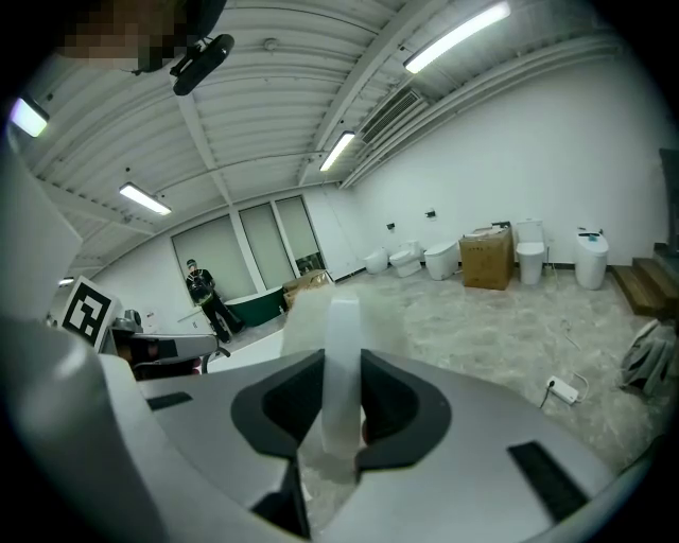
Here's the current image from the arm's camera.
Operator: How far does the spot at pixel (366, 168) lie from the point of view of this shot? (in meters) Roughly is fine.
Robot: About 3.4 m.
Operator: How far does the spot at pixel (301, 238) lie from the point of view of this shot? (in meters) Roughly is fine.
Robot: About 4.1 m.
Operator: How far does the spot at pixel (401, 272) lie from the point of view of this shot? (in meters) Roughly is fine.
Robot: About 3.1 m.
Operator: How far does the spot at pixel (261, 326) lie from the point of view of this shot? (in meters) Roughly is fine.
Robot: About 3.0 m.
